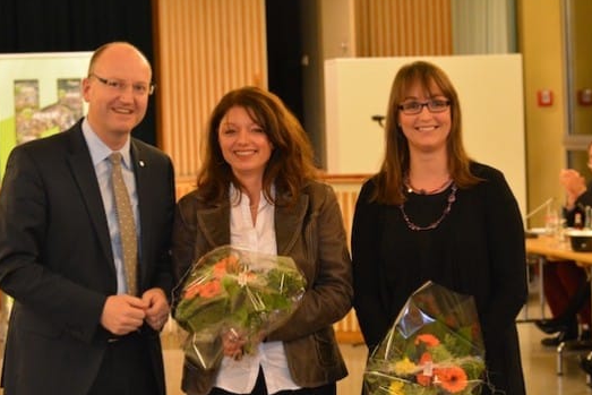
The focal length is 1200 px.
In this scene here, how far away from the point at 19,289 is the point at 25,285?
0.07 feet

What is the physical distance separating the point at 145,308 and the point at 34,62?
8.02 metres

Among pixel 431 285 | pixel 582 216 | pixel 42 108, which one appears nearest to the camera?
pixel 431 285

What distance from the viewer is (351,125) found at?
11.1 meters

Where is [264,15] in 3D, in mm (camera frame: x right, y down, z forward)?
(-311, -1790, 11817)

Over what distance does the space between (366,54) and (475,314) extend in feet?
29.6

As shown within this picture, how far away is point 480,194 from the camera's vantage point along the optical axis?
11.1 feet

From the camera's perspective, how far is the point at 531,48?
11681 millimetres

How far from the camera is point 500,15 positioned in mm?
11811

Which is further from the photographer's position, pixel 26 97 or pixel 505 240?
pixel 26 97

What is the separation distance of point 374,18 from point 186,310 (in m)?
9.19

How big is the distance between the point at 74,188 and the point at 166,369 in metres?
4.88

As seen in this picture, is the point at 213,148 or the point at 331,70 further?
the point at 331,70

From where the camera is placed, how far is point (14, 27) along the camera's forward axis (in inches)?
481

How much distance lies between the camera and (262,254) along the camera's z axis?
10.4 ft

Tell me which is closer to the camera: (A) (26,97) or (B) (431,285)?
(B) (431,285)

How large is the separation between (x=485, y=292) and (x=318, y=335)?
0.48 m

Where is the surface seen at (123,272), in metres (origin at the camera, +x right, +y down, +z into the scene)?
(-0.48, 0.21, 3.38)

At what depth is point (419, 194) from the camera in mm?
3429

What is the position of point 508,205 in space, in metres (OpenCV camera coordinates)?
(0.60, 0.02, 3.38)

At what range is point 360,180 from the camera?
8394 millimetres

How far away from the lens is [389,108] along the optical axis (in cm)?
345

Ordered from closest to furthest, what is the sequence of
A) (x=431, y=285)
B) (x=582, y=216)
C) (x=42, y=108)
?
(x=431, y=285) < (x=582, y=216) < (x=42, y=108)
